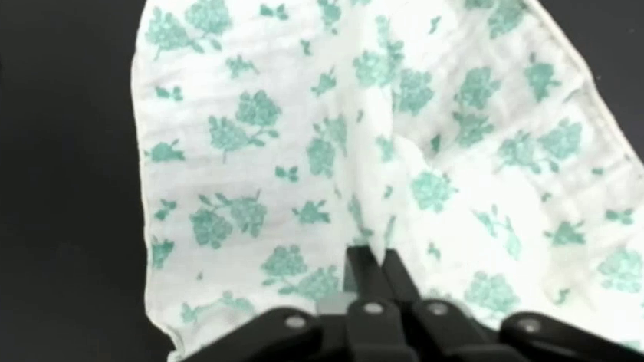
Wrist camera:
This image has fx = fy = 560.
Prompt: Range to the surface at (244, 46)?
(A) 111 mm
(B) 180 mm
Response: (B) 180 mm

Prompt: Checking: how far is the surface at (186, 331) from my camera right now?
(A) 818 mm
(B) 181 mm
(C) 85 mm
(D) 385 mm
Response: (B) 181 mm

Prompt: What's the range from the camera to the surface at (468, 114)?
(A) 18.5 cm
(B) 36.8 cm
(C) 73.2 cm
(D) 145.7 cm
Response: (A) 18.5 cm

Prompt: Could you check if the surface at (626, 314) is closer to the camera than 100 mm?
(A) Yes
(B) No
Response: (B) No

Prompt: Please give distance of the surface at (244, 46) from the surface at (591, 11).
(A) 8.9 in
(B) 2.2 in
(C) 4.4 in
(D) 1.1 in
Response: (C) 4.4 in

